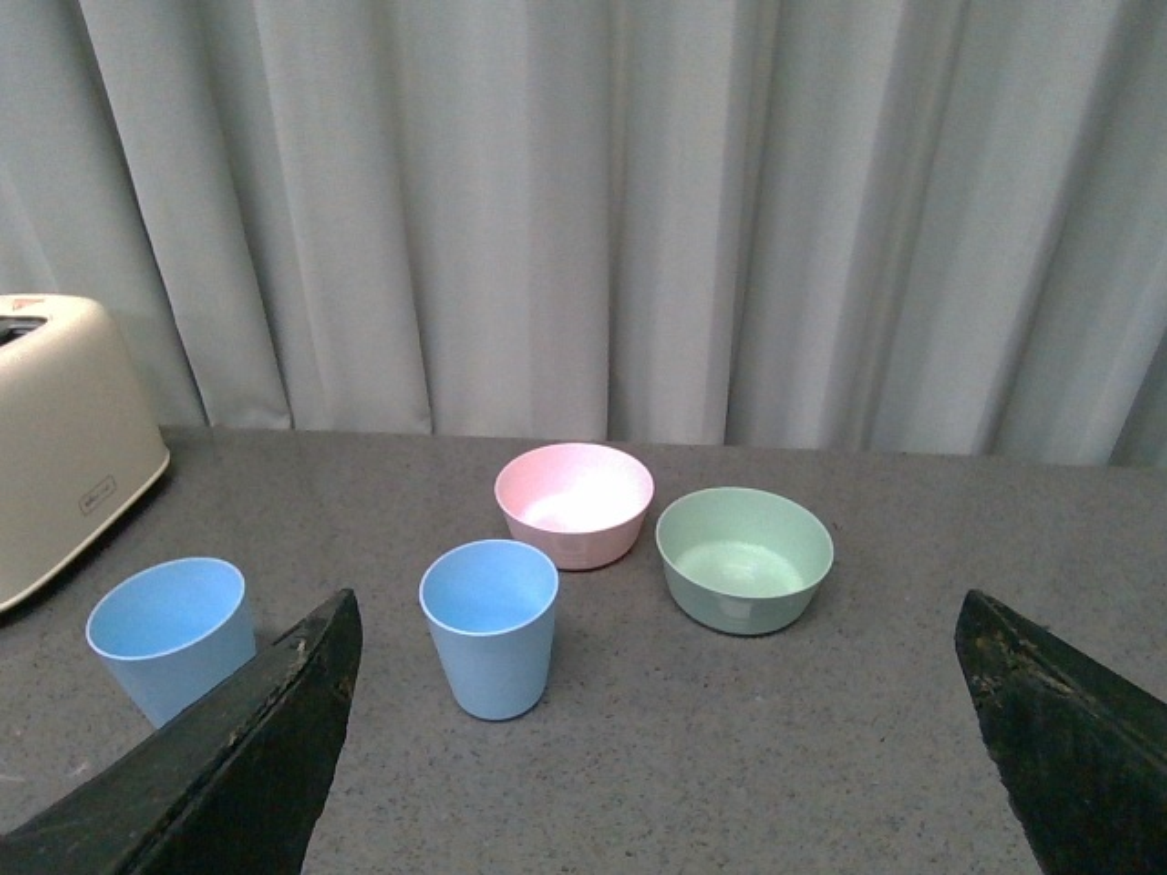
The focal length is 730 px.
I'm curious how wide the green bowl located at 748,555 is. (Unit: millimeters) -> 116 mm
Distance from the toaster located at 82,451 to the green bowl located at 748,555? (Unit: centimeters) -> 50.6 cm
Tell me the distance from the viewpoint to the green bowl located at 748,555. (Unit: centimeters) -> 54.7 cm
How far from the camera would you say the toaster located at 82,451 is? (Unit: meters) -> 0.540 m
